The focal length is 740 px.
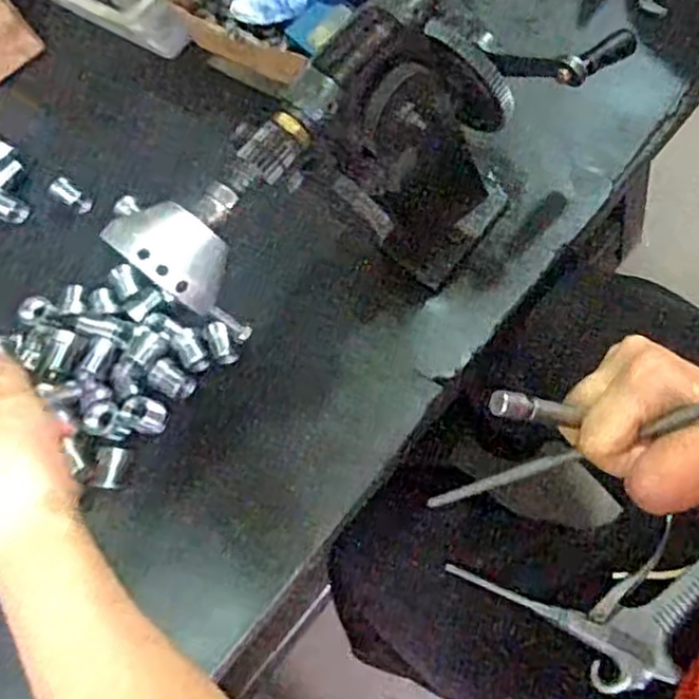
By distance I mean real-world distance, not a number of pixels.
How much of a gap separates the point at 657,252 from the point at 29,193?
2.829ft

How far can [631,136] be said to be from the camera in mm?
480

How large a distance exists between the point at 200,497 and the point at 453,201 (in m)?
0.24

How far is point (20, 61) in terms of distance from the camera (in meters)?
0.64

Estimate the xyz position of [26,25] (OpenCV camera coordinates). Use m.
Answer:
(-0.251, -0.265, 0.632)

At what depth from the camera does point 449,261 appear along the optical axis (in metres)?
0.48

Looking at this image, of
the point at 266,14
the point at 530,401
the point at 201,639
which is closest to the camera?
the point at 530,401

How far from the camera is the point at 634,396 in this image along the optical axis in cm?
30.4

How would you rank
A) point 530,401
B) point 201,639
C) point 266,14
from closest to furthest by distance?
point 530,401 < point 201,639 < point 266,14

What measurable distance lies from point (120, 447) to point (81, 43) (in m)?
0.35

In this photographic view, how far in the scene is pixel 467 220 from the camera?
18.88 inches

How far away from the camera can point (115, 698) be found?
0.31 meters

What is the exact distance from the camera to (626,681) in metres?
0.46

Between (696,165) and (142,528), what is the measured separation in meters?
0.96

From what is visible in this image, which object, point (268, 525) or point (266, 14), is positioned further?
point (266, 14)

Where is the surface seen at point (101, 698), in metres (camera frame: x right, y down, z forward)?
(-0.084, 0.124, 0.308)

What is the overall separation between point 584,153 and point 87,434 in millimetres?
366

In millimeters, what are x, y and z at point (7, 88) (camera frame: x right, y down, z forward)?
(-267, -216, 643)

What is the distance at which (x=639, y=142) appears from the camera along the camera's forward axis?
0.48 m

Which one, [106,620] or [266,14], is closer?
[106,620]

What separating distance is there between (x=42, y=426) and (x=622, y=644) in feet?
1.17

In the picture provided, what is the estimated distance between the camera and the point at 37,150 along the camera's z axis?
0.61 metres

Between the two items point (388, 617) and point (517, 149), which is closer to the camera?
point (517, 149)
